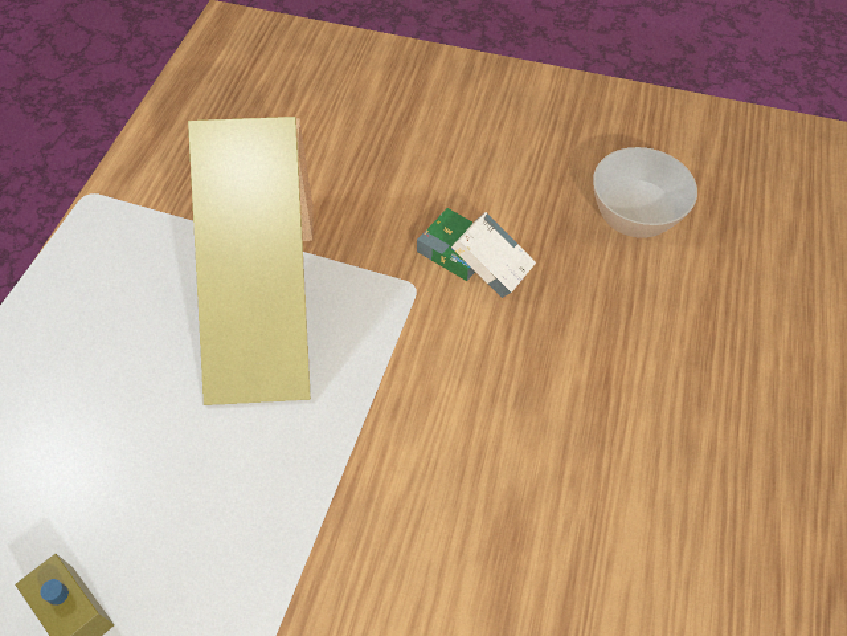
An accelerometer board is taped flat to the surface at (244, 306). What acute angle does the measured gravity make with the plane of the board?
approximately 56°
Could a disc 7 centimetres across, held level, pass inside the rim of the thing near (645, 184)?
yes
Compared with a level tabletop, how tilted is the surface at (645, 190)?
approximately 0°
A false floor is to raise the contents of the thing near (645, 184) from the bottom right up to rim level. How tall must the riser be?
approximately 3 centimetres
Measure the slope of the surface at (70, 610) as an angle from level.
approximately 0°
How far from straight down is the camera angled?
approximately 33°
